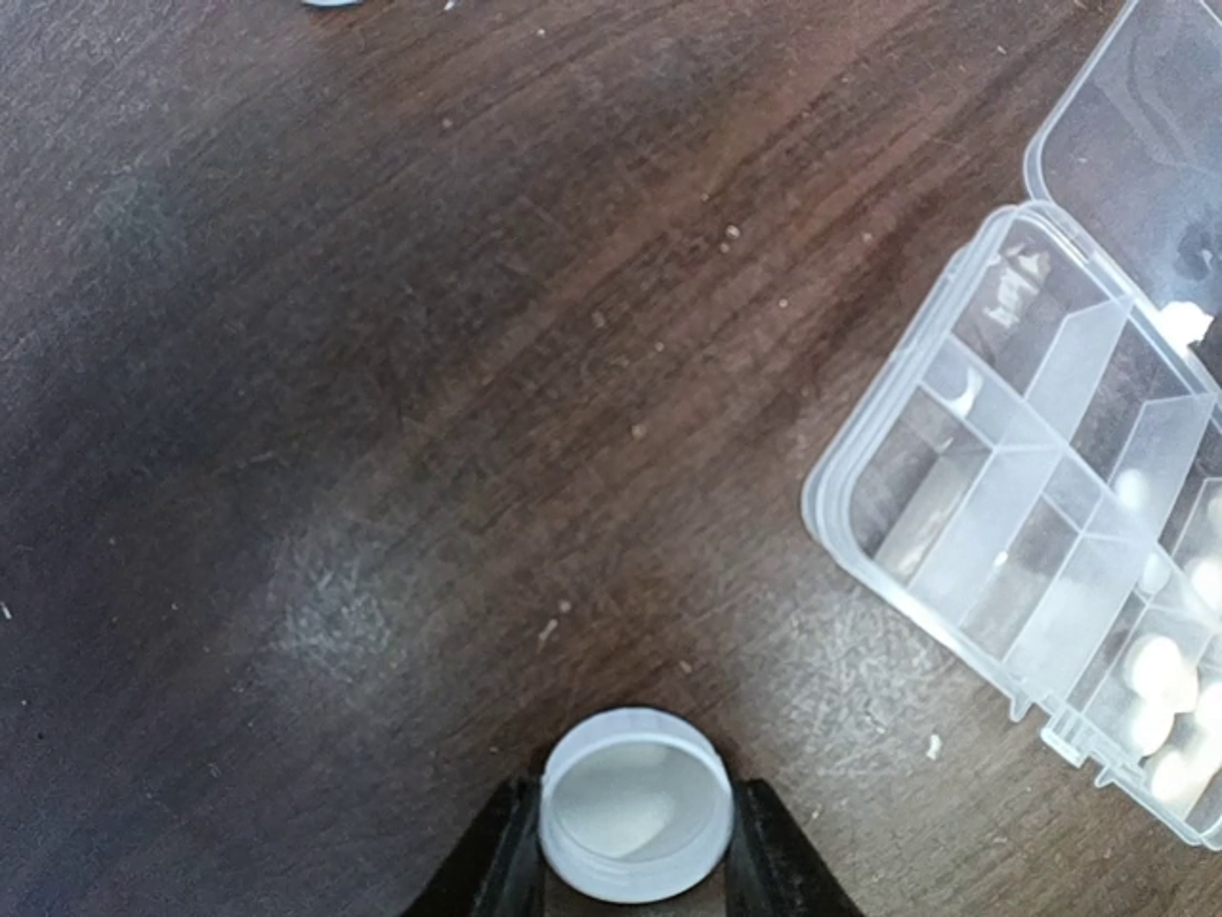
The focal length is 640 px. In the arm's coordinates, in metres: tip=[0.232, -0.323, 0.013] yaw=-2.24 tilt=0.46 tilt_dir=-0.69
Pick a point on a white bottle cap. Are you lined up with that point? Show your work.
White bottle cap: pixel (638, 797)
Where the gripper would land: (635, 810)
Error right in the image: about 0.001 m
Error up in the image: about 0.003 m
Image right, in the arm's axes = (cos(yaw), sin(yaw)) = (cos(-2.24), sin(-2.24)) = (-0.620, -0.784)
Image up, in the arm's axes = (-sin(yaw), cos(yaw)) = (0.784, -0.620)
Move = error right * image right + error up * image up = 0.001 * (-0.620, -0.784) + 0.003 * (0.784, -0.620) = (0.002, -0.003) m
Target = tip + move = (0.232, -0.323) + (0.002, -0.003) = (0.234, -0.326) m
Distance to move = sqrt(0.002^2 + (-0.003)^2) = 0.004 m
Lined up (within 0.02 m)? 0.004 < 0.02, so yes
